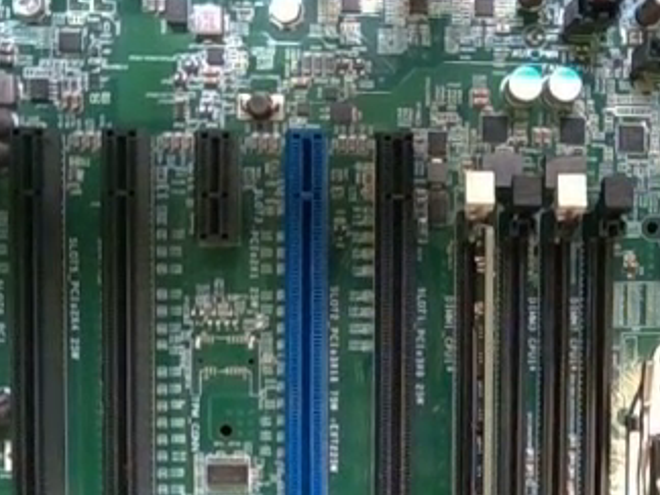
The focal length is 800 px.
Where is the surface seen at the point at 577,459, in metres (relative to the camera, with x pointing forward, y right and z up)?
(0.188, 0.061, -0.052)

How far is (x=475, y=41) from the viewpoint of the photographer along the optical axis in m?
0.20

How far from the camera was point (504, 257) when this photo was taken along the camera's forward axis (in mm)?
190

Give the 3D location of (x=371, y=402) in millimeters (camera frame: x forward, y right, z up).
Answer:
(193, 10, -38)

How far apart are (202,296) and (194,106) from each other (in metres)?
0.04

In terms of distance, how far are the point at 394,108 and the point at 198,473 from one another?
0.10m

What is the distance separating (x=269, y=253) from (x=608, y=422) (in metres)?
0.09

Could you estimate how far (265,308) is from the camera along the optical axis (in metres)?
0.20

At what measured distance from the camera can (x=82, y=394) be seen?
19.6 centimetres

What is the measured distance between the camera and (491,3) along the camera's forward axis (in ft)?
0.64

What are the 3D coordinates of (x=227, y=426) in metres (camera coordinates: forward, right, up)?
(0.194, -0.024, -0.043)

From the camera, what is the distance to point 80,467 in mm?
196

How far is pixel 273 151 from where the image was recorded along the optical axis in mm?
196

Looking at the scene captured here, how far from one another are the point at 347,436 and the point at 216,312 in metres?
0.04

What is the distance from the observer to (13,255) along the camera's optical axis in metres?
0.19

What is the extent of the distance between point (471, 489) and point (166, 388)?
0.255 ft

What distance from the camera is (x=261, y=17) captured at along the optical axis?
0.648 feet

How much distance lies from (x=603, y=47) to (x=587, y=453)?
0.10 m
